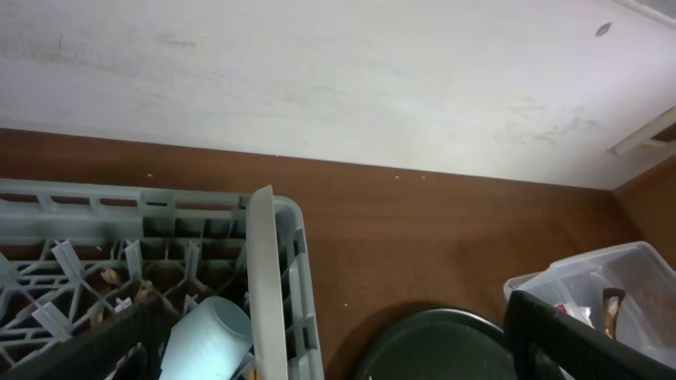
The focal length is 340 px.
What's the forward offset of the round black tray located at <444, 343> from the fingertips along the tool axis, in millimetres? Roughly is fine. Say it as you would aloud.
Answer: Two hundred sixty-four millimetres
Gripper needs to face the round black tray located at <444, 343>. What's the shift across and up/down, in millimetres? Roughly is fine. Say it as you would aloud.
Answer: Right: one hundred forty-seven millimetres, then down: three hundred twenty-nine millimetres
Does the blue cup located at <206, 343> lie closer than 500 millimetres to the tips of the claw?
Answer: Yep
